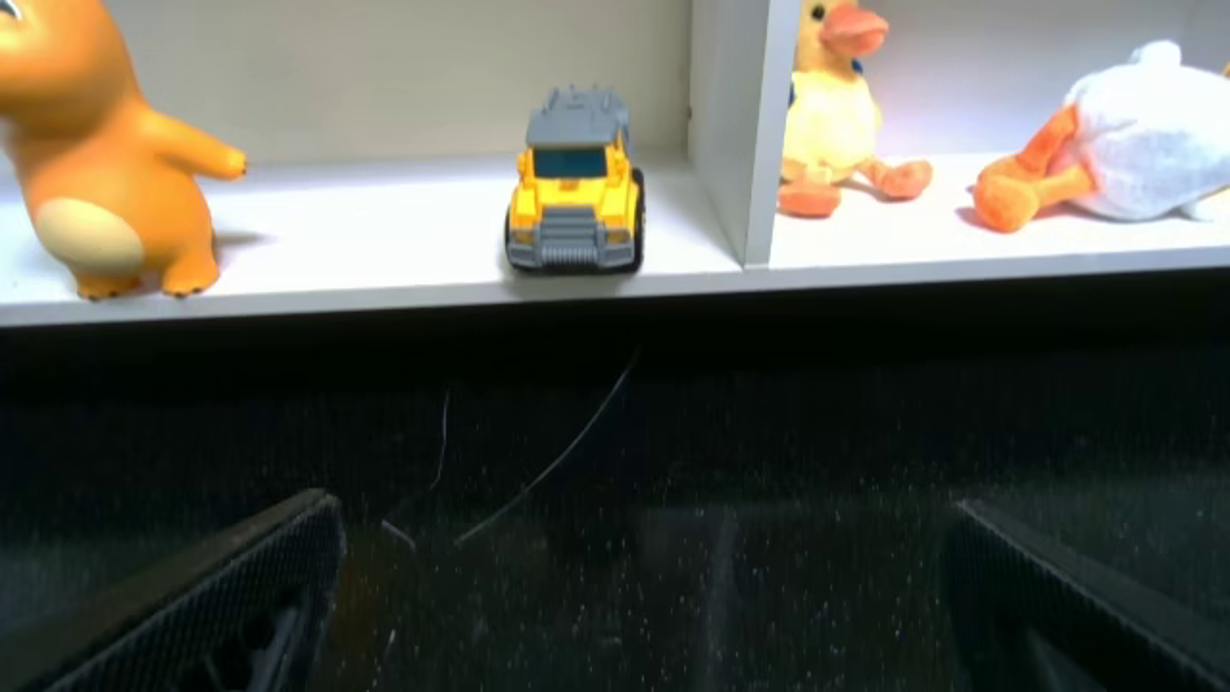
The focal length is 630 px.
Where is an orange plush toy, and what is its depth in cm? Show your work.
Pixel: (108, 160)
Endpoints: (122, 293), (123, 43)
Span in pixels = sqrt((123 - 122)^2 + (293 - 43)^2) = 250 px
Actual span ≈ 10.8 cm
Distance = focal length * actual span / span in pixels = 630 * 10.8 / 250 = 27.2 cm
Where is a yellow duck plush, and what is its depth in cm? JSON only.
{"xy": [835, 118], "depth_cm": 34.1}
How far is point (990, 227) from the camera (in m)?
0.325
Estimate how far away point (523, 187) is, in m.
0.283
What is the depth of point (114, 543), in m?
0.292
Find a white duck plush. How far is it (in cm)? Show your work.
Pixel: (1125, 156)
Endpoints: (1098, 73), (1106, 217)
Span in pixels = sqrt((1106 - 1098)^2 + (217 - 73)^2) = 144 px
Actual span ≈ 7.2 cm
Distance = focal length * actual span / span in pixels = 630 * 7.2 / 144 = 31.5 cm
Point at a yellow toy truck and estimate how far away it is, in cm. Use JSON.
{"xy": [573, 223], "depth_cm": 26.6}
